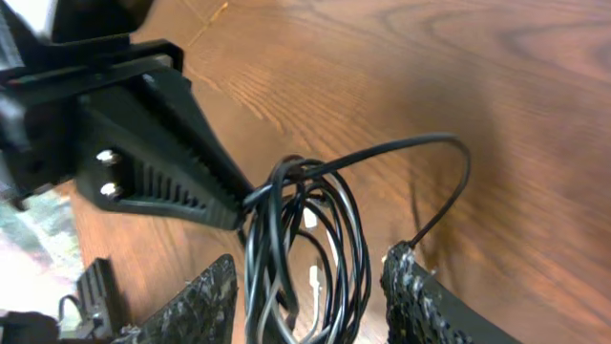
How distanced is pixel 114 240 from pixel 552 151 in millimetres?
696

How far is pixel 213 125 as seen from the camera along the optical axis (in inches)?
23.67

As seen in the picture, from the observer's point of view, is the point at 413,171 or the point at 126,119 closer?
the point at 126,119

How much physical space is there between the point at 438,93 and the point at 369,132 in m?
0.095

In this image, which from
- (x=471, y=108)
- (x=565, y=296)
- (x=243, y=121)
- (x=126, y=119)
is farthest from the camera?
(x=243, y=121)

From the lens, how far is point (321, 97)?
0.484 m

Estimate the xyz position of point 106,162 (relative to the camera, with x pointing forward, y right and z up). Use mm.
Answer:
(135, -86, 3)

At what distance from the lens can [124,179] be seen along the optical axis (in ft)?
0.476

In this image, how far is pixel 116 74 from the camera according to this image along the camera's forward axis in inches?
5.43

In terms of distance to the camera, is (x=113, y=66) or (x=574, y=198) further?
(x=574, y=198)

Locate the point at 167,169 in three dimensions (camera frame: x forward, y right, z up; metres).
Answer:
(0.131, -0.057, 0.000)

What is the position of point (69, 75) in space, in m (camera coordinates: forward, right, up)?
(0.128, -0.098, 0.040)

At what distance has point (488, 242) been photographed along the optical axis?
0.930 feet

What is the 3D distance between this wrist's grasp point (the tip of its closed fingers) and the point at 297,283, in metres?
0.284

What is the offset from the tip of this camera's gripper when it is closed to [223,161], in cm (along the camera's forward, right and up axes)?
(4.8, -3.6, 3.9)

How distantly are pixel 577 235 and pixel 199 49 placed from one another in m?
0.819

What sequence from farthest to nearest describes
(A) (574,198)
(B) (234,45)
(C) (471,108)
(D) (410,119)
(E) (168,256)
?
1. (B) (234,45)
2. (E) (168,256)
3. (D) (410,119)
4. (C) (471,108)
5. (A) (574,198)

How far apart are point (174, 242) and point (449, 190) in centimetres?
42.0

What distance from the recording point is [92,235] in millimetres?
648

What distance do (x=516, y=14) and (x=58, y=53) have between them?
0.463m

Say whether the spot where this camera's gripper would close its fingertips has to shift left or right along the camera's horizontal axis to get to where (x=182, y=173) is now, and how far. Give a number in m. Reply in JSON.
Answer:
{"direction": "left", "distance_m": 0.050}

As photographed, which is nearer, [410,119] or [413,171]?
[413,171]

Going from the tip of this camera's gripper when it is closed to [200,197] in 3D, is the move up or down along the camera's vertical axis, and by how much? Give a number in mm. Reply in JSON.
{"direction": "up", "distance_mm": 23}

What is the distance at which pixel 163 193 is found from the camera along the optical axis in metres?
0.146

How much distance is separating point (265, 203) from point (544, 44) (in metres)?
0.387

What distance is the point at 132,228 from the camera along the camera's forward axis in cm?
58.5

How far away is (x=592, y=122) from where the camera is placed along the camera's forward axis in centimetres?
28.5
